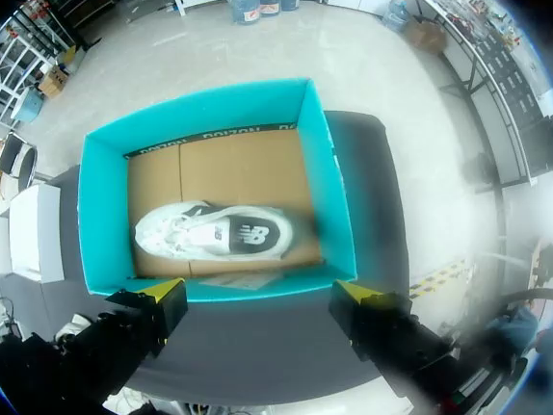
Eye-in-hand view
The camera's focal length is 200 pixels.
Compare the depth of pixel (217, 108) and pixel (278, 58). Which is farther? Pixel (278, 58).
How far is pixel (256, 359) from where the picture was taken? Roughly is fine. 348 millimetres.
depth from camera for pixel (196, 333)
Roughly is fine. 349 millimetres.
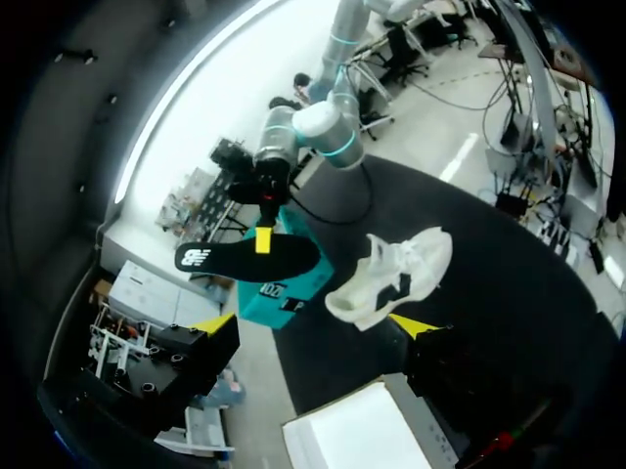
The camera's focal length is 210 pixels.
Compare the depth of pixel (349, 274) and pixel (225, 401). Which is farther? Pixel (225, 401).
How far is pixel (407, 100) from where the picture was taken? Roughly is fine. 2060 millimetres.
depth from camera for pixel (152, 161)
Roughly is fine. 2364 millimetres.
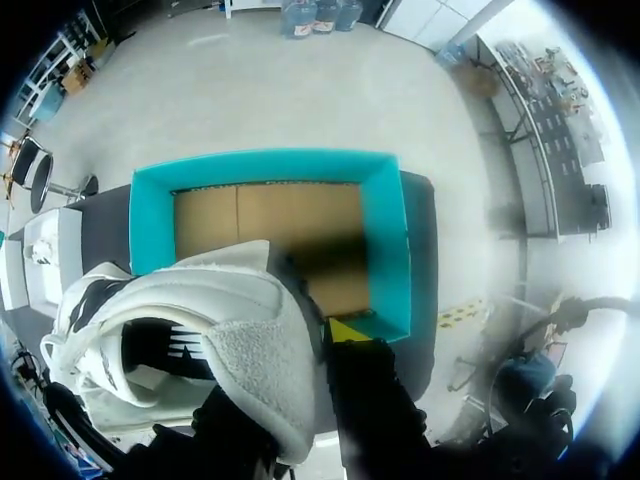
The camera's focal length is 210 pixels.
Compare the depth of pixel (181, 258) and pixel (267, 91). Which is farther? Pixel (267, 91).
How far is pixel (473, 197) from where the picture was taken? Roughly is fine. 1443 millimetres.
depth from camera for pixel (385, 105)
Roughly is fine. 1304 millimetres.
